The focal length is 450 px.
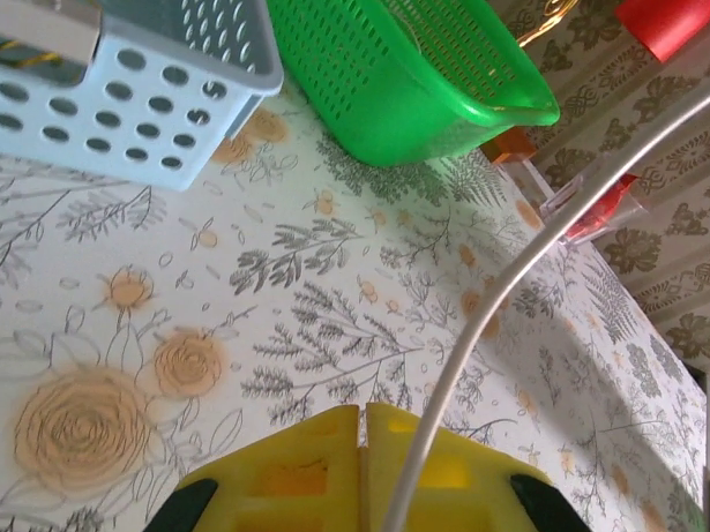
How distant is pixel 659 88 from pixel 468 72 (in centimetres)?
28.5

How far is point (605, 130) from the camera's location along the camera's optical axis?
608mm

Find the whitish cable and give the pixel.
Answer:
[501, 286]

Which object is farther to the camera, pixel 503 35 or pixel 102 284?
pixel 503 35

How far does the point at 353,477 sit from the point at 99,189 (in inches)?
7.29

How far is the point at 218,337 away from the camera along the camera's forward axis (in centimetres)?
19.5

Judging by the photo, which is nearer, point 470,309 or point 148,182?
point 148,182

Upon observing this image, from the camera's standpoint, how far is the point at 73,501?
0.14m

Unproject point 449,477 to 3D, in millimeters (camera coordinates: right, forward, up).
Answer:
(15, 72, -34)

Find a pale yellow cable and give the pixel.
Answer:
[47, 58]

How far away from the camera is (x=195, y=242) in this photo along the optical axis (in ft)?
0.70

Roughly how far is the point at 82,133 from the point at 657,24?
576mm

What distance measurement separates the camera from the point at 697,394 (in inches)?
21.30

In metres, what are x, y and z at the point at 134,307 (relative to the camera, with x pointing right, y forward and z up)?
(-0.089, 0.180, -0.017)

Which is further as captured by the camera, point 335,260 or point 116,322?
point 335,260

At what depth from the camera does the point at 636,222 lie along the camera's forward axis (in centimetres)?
61.1

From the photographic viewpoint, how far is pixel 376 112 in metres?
0.29

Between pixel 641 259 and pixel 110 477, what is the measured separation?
26.65 inches

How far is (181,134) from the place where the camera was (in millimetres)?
187
